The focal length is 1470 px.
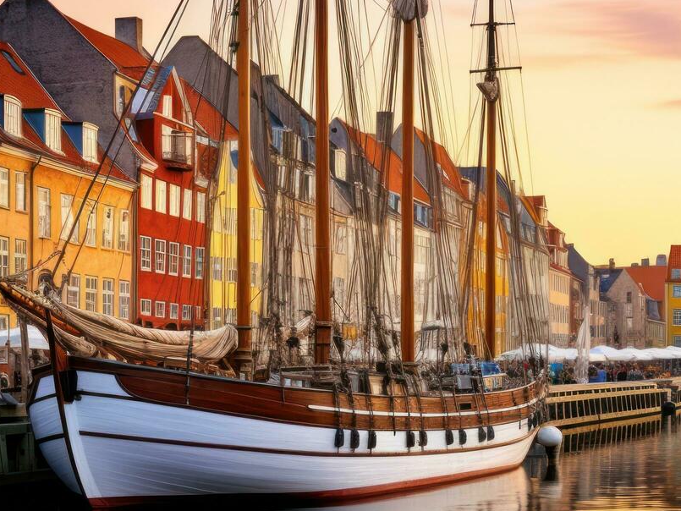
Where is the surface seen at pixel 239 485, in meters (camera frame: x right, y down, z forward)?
(-2.00, 4.58, 29.44)

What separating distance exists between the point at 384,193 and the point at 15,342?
39.4 feet

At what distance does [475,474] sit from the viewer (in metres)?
40.1

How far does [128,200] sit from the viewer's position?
67507 mm

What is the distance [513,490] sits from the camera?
3842 centimetres

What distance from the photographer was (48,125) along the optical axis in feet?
205

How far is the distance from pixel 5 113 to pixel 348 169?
82.6ft

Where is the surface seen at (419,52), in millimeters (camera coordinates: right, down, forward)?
(2238, -5761, 41724)

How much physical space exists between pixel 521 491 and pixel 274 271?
948 cm

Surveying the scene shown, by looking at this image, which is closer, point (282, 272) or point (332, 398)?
point (332, 398)

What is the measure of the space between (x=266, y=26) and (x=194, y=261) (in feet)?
24.2

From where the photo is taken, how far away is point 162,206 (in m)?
71.3

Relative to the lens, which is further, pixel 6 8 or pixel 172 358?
pixel 6 8

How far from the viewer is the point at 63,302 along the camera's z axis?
93.7ft

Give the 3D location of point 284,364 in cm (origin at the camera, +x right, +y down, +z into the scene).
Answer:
(-131, 256, 3468)

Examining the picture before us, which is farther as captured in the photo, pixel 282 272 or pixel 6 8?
pixel 6 8

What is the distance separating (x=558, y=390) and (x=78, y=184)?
2396 centimetres

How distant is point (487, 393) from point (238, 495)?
11.9 meters

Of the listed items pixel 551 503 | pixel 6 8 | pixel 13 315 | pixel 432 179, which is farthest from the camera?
pixel 6 8

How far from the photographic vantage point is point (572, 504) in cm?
3498

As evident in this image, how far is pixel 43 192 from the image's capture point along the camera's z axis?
60.9 meters

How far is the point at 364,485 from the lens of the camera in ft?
108

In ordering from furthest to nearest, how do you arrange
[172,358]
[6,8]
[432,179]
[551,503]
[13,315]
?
[6,8], [13,315], [432,179], [551,503], [172,358]
